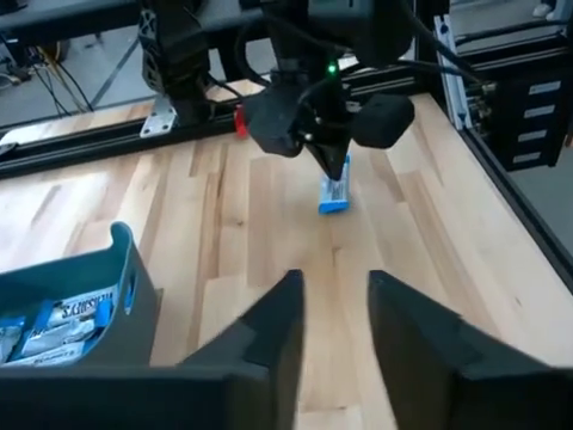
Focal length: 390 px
- farther-by the spot at (193, 142) vs the spot at (438, 195): 18 centimetres
- the spot at (145, 349) depth (from camera): 34 centimetres
- distance from camera to the spot at (133, 59): 352 centimetres
- d(the spot at (86, 53), the spot at (344, 331)): 446 centimetres
- farther from lens, the spot at (86, 53) or the spot at (330, 343): the spot at (86, 53)
- the spot at (344, 331) depth from viewpoint: 32 centimetres
- the spot at (193, 142) ↔ the spot at (145, 349) distance: 34 centimetres
